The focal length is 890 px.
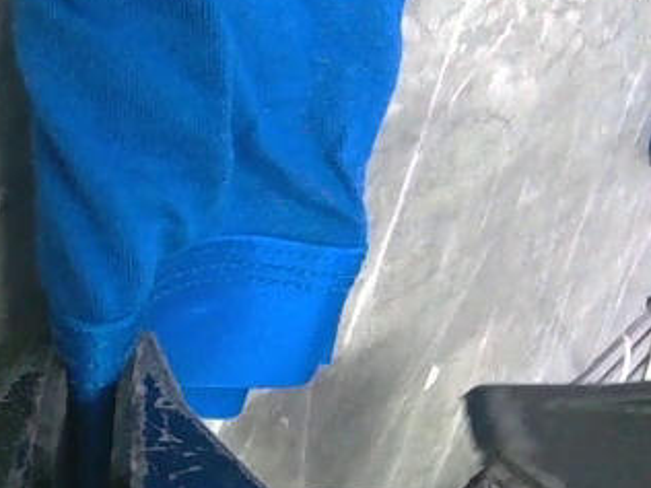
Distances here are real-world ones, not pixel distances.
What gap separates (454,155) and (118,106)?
176 mm

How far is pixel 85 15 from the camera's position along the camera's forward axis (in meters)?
0.120

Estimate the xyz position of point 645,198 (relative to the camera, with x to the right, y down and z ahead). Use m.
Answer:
(0.186, -0.027, 0.582)

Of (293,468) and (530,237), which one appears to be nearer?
(293,468)

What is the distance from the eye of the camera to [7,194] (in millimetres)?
128

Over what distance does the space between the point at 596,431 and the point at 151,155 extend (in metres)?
0.097

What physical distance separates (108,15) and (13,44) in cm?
1.4

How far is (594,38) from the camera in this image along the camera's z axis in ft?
1.272

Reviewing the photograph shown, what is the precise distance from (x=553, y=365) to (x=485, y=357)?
0.129m

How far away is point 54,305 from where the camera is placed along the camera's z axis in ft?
0.427

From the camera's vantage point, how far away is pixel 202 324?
16.2 centimetres

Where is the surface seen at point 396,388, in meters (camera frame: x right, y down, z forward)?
(0.021, 0.047, 0.299)

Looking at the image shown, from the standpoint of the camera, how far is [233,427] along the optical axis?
210 mm

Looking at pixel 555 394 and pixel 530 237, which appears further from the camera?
pixel 530 237

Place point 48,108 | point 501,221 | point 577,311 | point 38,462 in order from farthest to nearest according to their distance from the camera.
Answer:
point 577,311
point 501,221
point 48,108
point 38,462

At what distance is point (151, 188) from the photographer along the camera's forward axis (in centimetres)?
13.1

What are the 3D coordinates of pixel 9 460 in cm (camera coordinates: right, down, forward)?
(-3.1, 2.2, 8.4)

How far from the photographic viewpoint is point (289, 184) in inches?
6.48

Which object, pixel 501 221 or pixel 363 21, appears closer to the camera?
pixel 363 21

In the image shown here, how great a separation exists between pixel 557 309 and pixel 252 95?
1.109ft

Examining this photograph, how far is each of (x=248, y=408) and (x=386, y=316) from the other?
0.071 metres

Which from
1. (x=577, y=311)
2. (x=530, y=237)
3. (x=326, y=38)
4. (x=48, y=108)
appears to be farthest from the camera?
(x=577, y=311)

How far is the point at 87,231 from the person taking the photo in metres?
0.127
